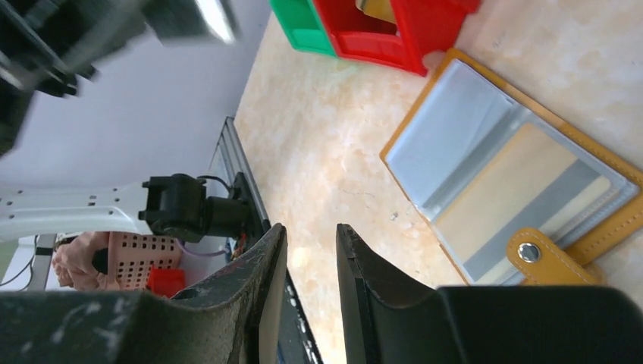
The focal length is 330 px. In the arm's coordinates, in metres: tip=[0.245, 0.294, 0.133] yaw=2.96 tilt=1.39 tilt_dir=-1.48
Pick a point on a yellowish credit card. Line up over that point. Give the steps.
Yellowish credit card: at (515, 193)
Going straight down, the gripper lands at: (457, 252)
Offset right in the image ≈ 0.043 m
Offset up in the image ≈ 0.026 m
Image right, in the arm's axes = (cos(yaw), sin(yaw)) = (cos(2.96), sin(2.96)) = (-0.984, 0.181)
Image up, in the arm's axes = (-sin(yaw), cos(yaw)) = (-0.181, -0.984)
Move = offset right · image right + offset up · image up = 0.043 · (-0.984, 0.181) + 0.026 · (-0.181, -0.984) = (-0.047, -0.018) m
Goal = tip + move = (0.245, 0.294) + (-0.047, -0.018) = (0.198, 0.276) m
Distance to move = √((-0.047)² + (-0.018)²) = 0.050 m
Lined up before moving (within 0.02 m)? 0.050 ≥ 0.02, so no
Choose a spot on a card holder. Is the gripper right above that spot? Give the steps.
Card holder: at (455, 129)
Going straight down, the gripper lands at: (457, 252)
Offset right in the image ≈ 0.016 m
Offset up in the image ≈ 0.079 m
Image right, in the arm's axes = (cos(yaw), sin(yaw)) = (cos(2.96), sin(2.96)) = (-0.984, 0.181)
Image up, in the arm's axes = (-sin(yaw), cos(yaw)) = (-0.181, -0.984)
Move = offset right · image right + offset up · image up = 0.016 · (-0.984, 0.181) + 0.079 · (-0.181, -0.984) = (-0.030, -0.075) m
Goal = tip + move = (0.245, 0.294) + (-0.030, -0.075) = (0.215, 0.219) m
Distance to move = √((-0.030)² + (-0.075)²) = 0.081 m
Lined up (within 0.02 m)? 0.081 ≥ 0.02, so no
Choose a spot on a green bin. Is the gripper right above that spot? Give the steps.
Green bin: at (303, 26)
Going straight down, the gripper lands at: (457, 252)
Offset right in the image ≈ -0.134 m
Offset up in the image ≈ 0.285 m
Image right, in the arm's axes = (cos(yaw), sin(yaw)) = (cos(2.96), sin(2.96)) = (-0.984, 0.181)
Image up, in the arm's axes = (-sin(yaw), cos(yaw)) = (-0.181, -0.984)
Move = offset right · image right + offset up · image up = -0.134 · (-0.984, 0.181) + 0.285 · (-0.181, -0.984) = (0.080, -0.305) m
Goal = tip + move = (0.245, 0.294) + (0.080, -0.305) = (0.325, -0.011) m
Distance to move = √(0.080² + (-0.305)²) = 0.315 m
Lined up (within 0.02 m)? 0.315 ≥ 0.02, so no
